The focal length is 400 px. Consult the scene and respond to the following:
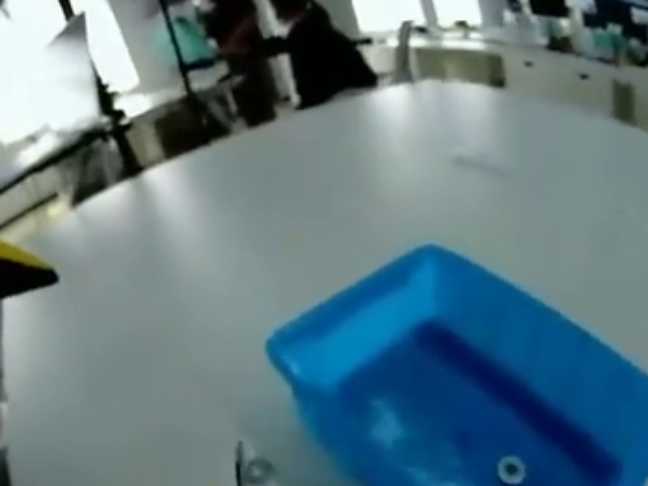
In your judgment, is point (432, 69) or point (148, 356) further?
point (432, 69)

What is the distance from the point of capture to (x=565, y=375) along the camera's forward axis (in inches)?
6.64

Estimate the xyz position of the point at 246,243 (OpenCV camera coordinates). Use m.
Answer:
(-0.074, 0.000, 0.379)

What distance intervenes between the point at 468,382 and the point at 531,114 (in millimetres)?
699

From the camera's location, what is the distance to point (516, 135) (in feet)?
1.92

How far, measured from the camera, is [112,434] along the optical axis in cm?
19.7

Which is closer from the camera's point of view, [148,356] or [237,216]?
[148,356]

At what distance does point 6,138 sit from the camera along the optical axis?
2.80 m

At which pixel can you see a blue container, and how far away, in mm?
[466, 421], 184 mm

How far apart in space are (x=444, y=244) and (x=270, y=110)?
229.2 centimetres

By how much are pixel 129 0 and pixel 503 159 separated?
4052 mm

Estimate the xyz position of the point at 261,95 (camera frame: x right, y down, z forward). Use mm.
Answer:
(-345, -927, 2329)

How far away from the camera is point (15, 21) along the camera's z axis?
247.8cm

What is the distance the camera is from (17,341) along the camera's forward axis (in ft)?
0.95

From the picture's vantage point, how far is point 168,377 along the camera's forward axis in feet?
0.78

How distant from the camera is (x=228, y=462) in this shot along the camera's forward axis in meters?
0.18

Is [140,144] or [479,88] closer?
[479,88]

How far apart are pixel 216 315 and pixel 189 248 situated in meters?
0.12
